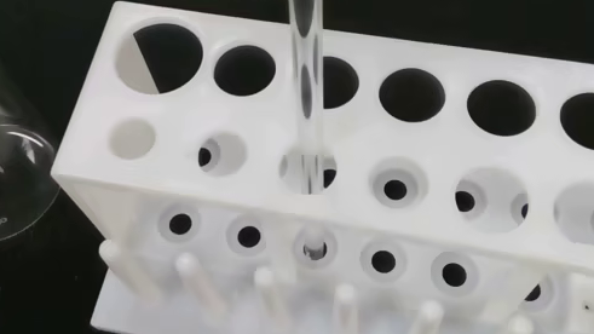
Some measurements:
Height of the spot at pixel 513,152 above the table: 88 millimetres
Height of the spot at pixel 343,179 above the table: 88 millimetres
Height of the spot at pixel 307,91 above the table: 112 millimetres
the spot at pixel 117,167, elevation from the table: 87 millimetres
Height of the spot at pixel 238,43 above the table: 87 millimetres
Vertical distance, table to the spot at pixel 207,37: 86 millimetres
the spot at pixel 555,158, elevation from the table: 88 millimetres
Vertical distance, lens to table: 299 millimetres
